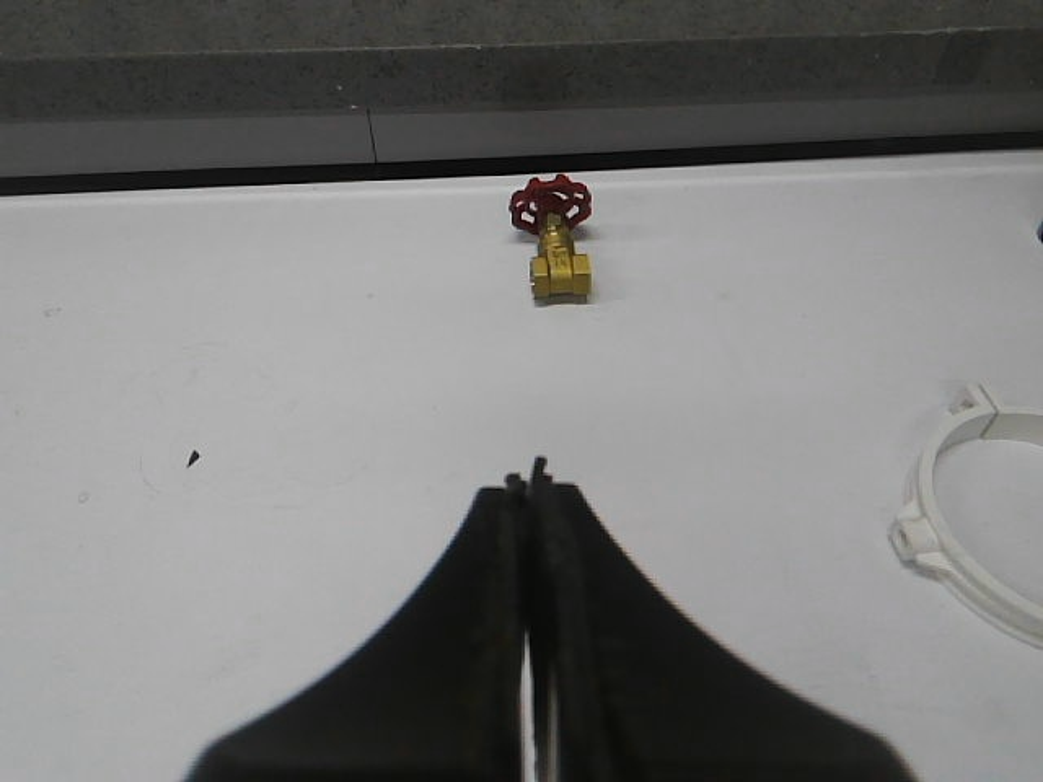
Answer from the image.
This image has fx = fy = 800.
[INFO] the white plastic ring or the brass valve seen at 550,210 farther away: brass valve
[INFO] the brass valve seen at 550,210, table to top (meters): 0.04
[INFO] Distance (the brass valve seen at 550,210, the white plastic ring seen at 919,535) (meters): 0.27
